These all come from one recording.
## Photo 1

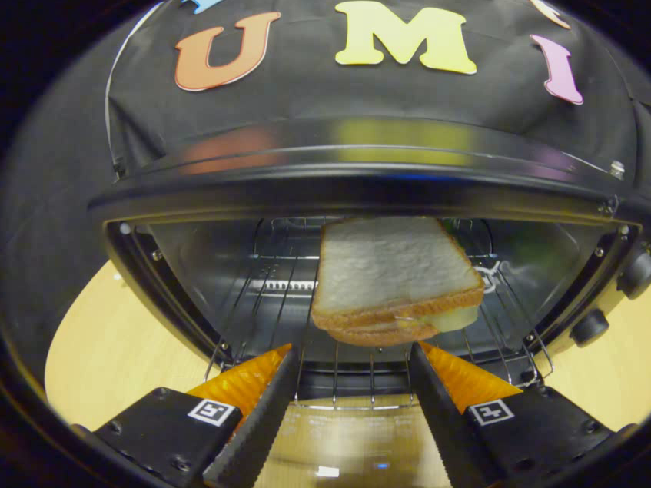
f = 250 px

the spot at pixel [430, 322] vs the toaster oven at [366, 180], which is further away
The spot at pixel [430, 322].

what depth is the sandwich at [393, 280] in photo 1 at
About 14.4 centimeters.

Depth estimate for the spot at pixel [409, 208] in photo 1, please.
About 6.5 centimeters.

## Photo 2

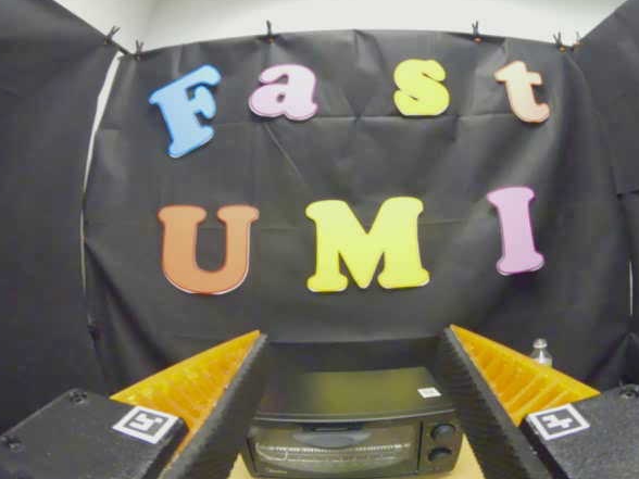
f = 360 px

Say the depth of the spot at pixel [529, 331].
About 95.5 centimeters.

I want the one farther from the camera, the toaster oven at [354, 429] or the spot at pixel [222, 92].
The spot at pixel [222, 92].

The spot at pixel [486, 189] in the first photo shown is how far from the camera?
About 5.9 centimeters.

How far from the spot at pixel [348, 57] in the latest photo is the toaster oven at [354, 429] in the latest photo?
About 138.8 centimeters.

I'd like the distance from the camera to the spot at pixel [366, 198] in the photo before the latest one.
About 6.5 centimeters.

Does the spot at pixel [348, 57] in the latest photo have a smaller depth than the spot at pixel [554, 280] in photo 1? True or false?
False.

